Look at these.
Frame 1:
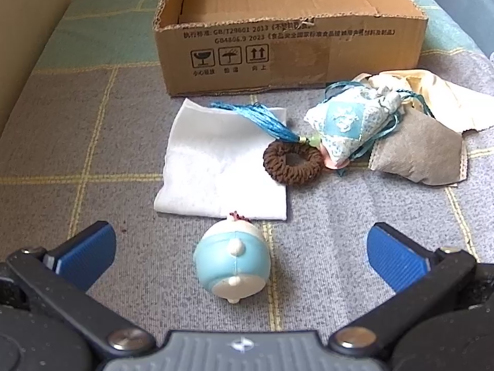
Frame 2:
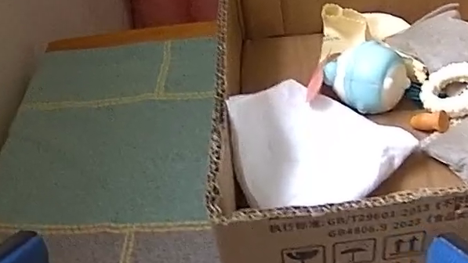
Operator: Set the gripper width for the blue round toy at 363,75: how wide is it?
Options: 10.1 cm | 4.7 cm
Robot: 4.7 cm
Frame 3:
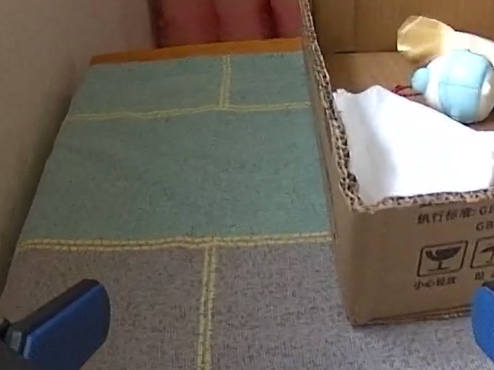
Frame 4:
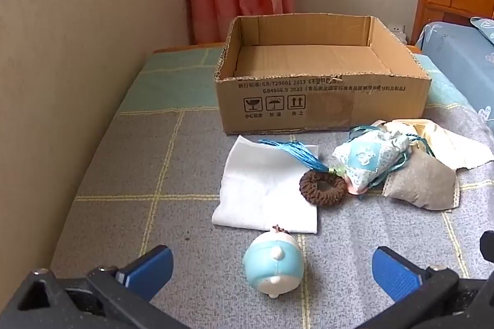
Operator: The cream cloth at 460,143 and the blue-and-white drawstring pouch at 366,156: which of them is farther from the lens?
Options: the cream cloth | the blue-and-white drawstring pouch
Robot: the cream cloth
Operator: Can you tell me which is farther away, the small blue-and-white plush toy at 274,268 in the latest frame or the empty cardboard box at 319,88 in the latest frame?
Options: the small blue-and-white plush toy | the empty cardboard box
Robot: the empty cardboard box
